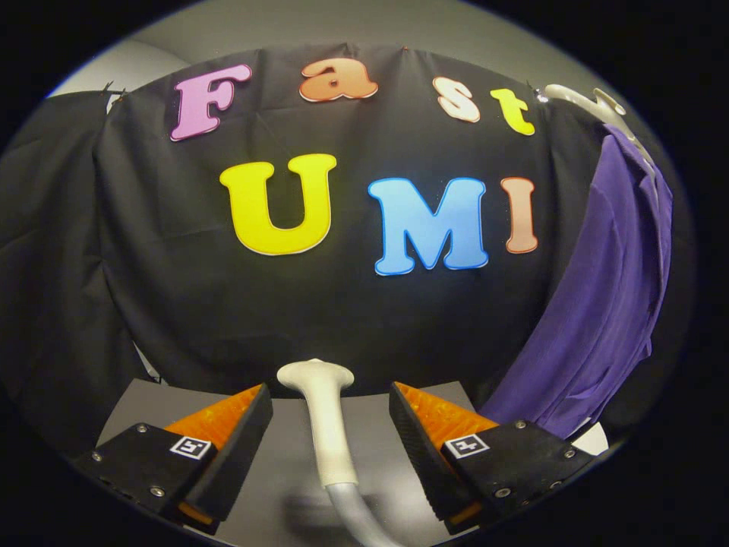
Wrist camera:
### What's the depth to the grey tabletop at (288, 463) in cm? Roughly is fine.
Roughly 19 cm

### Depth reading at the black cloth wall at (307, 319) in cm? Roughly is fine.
Roughly 69 cm

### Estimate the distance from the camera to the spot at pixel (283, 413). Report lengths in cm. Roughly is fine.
Roughly 26 cm

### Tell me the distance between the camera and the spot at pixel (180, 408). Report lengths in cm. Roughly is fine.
Roughly 23 cm

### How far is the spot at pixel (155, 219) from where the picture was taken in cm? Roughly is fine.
Roughly 49 cm

